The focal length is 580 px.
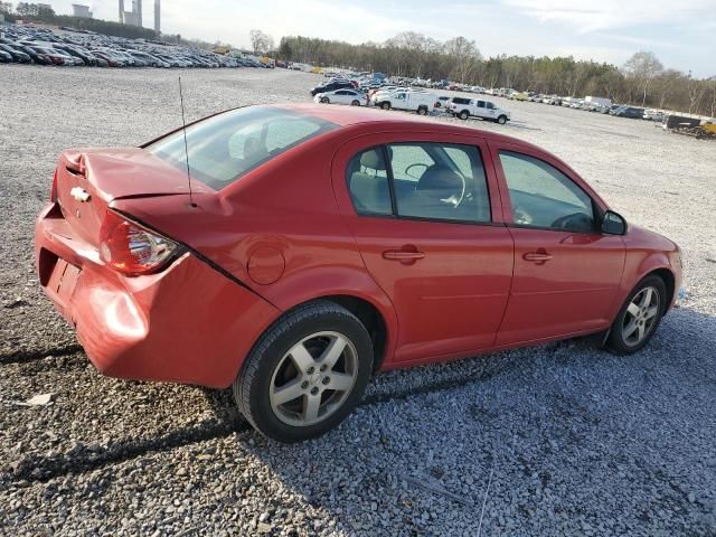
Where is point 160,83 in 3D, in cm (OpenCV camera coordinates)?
(-1184, -1110, 3447)

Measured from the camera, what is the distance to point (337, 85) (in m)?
44.9

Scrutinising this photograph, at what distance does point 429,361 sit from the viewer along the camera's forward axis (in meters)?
3.46

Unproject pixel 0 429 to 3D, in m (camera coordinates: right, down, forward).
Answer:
(-1.71, 0.77, 2.76)

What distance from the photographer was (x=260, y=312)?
2.62 metres

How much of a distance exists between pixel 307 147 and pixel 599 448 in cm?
242

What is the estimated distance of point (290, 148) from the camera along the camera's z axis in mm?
2928

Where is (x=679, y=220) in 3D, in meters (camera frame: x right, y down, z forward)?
(6.47, -0.96, 11.57)

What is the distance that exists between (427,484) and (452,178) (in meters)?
1.73

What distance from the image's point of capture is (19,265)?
4734 mm

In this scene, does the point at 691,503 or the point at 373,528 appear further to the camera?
the point at 691,503

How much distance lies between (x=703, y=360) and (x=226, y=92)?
1282 inches

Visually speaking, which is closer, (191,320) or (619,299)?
(191,320)

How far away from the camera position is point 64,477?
2543 mm

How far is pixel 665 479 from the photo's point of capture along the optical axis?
10.5 feet

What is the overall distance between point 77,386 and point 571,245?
315 cm

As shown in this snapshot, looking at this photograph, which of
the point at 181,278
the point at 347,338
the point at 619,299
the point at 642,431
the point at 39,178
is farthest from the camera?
the point at 39,178

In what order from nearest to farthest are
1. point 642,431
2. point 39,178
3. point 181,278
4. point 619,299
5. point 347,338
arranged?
point 181,278
point 347,338
point 642,431
point 619,299
point 39,178

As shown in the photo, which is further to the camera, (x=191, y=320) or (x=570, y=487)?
(x=570, y=487)

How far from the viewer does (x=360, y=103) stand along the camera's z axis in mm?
39969

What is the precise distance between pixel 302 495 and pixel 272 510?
0.17 m

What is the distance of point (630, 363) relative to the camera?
464 cm

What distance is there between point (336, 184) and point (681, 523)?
243 cm
